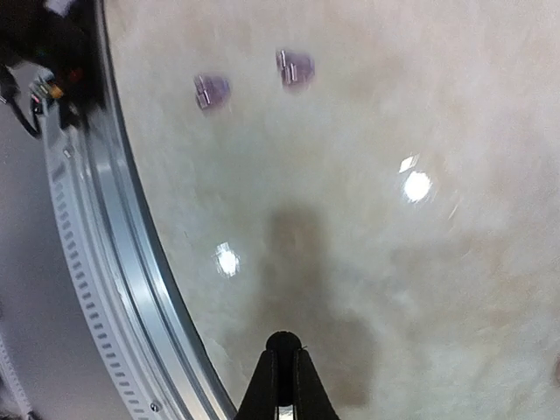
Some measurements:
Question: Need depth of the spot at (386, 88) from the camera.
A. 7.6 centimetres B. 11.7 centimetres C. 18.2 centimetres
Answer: C.

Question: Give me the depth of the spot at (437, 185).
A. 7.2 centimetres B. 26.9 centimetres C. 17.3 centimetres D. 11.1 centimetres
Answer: C.

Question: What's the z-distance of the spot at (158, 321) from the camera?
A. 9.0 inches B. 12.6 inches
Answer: A.

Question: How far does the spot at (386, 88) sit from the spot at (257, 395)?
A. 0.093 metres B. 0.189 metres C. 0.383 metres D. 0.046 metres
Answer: B.

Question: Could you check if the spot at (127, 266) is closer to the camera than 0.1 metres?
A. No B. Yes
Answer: A.

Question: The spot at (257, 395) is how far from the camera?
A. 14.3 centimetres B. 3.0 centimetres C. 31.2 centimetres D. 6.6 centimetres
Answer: D.

